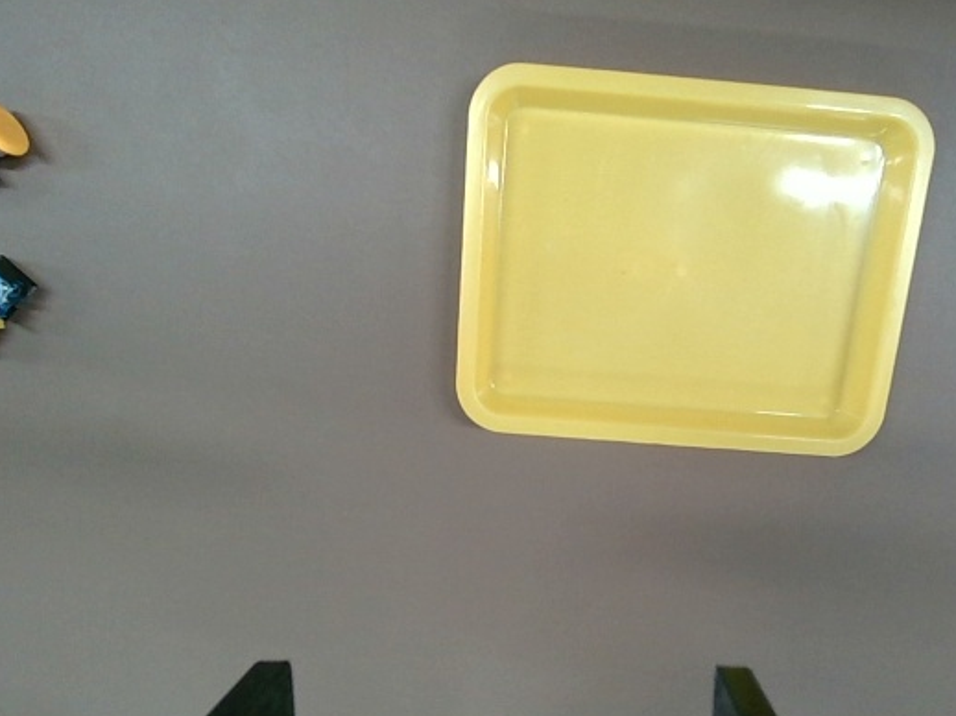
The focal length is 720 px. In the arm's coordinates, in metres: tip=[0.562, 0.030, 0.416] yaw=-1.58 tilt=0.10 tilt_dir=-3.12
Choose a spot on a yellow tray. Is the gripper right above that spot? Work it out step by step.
Yellow tray: pixel (693, 251)
Spot straight below the gripper: (537, 381)
Offset right in the image ≈ 0.121 m
Offset up in the image ≈ 0.100 m
Image right, in the arm's axes = (cos(yaw), sin(yaw)) = (cos(-1.58), sin(-1.58)) = (-0.009, -1.000)
Image up, in the arm's axes = (-sin(yaw), cos(yaw)) = (1.000, -0.009)
Move = offset right × image right + offset up × image up = 0.121 × (-0.009, -1.000) + 0.100 × (1.000, -0.009) = (0.099, -0.122) m
New position = tip + move = (0.562, 0.030) + (0.099, -0.122) = (0.661, -0.092) m
Distance to move = √(0.099² + (-0.122)²) = 0.157 m
Lined up (within 0.02 m)? 0.157 ≥ 0.02, so no
